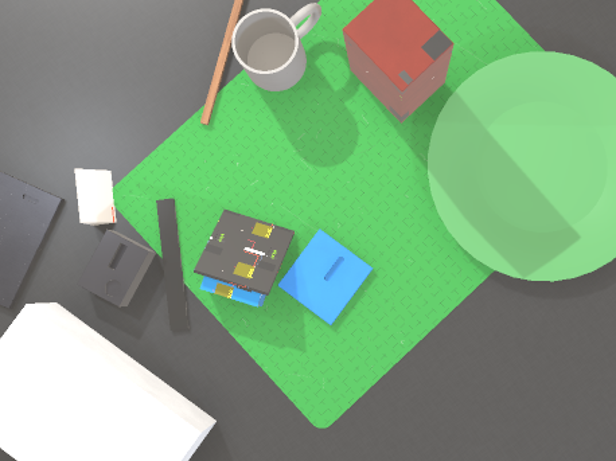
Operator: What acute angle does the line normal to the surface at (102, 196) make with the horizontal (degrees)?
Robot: 27
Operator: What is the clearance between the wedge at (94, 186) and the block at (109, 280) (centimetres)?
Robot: 1
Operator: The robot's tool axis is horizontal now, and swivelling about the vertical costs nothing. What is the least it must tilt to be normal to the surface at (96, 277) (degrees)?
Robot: 90
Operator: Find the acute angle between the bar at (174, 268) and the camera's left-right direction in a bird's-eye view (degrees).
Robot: 83
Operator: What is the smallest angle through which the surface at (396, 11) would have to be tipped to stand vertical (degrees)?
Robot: 90
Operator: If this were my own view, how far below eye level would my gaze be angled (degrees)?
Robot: 84
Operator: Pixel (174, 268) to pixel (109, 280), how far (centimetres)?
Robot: 7
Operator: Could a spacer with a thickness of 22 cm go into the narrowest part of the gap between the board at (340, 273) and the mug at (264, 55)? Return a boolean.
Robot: false
